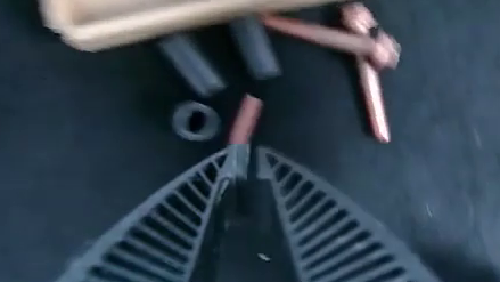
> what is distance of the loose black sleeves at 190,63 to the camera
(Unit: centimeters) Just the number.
26.1
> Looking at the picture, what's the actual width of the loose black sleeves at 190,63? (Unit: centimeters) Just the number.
1.6
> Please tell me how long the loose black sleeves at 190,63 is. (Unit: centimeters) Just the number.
3.7
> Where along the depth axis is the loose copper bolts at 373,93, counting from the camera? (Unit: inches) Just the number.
11.2
